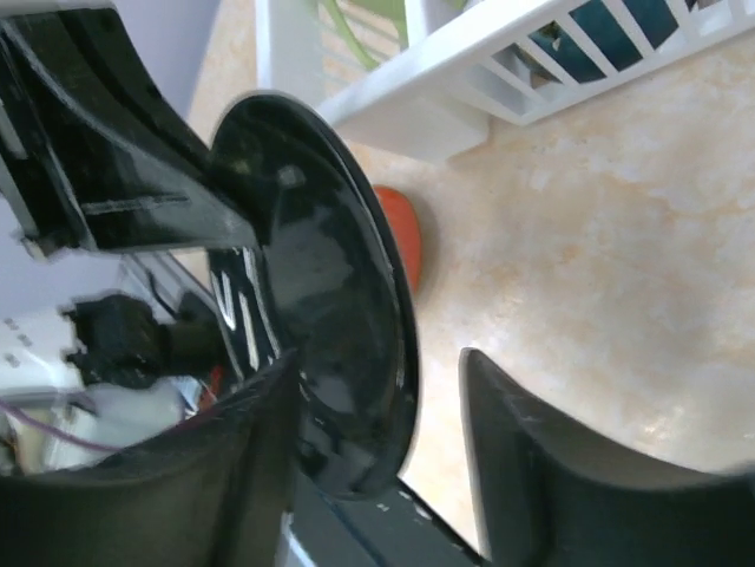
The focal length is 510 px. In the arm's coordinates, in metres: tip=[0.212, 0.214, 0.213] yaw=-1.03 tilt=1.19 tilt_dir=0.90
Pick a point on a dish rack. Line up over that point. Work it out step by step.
Dish rack: at (534, 52)
Where the gripper would land: (384, 357)
Error right in the image ≈ 0.008 m
Error up in the image ≈ 0.149 m
Image right, in the arm's axes = (cos(yaw), sin(yaw)) = (cos(-1.03), sin(-1.03)) = (0.515, -0.857)
Image up, in the arm's axes = (-sin(yaw), cos(yaw)) = (0.857, 0.515)
Move = error right · image right + error up · image up = 0.008 · (0.515, -0.857) + 0.149 · (0.857, 0.515) = (0.132, 0.070) m
New position = tip + move = (0.212, 0.214) + (0.132, 0.070) = (0.344, 0.284) m
Distance to move = √(0.132² + 0.070²) = 0.149 m
Lined up to begin with (within 0.02 m)? 0.149 ≥ 0.02, so no
